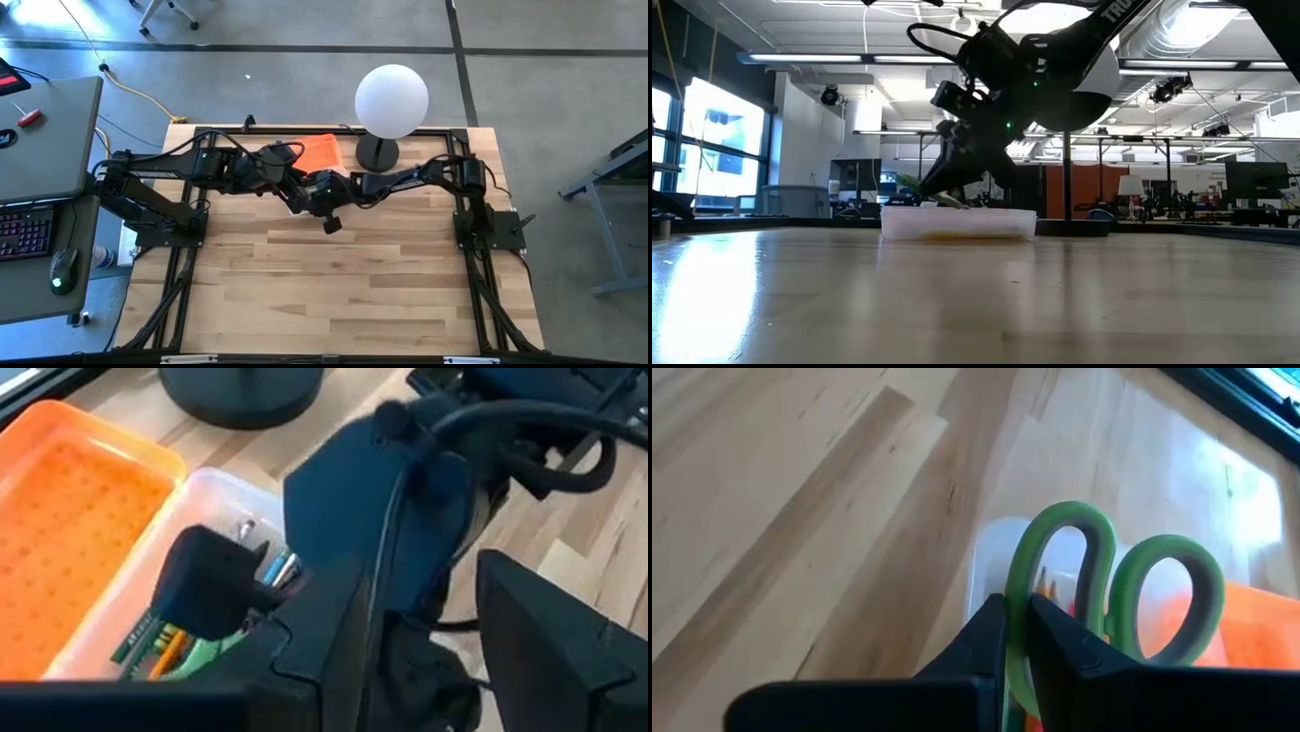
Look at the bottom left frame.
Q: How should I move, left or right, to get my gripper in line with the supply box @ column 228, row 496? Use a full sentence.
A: In the photo, the supply box @ column 228, row 496 is found to the left of the gripper.
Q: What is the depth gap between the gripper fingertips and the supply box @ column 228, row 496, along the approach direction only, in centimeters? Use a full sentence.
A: In the gripper's forward direction, the gap from the tips to the supply box @ column 228, row 496 measures 32.6 centimeters.
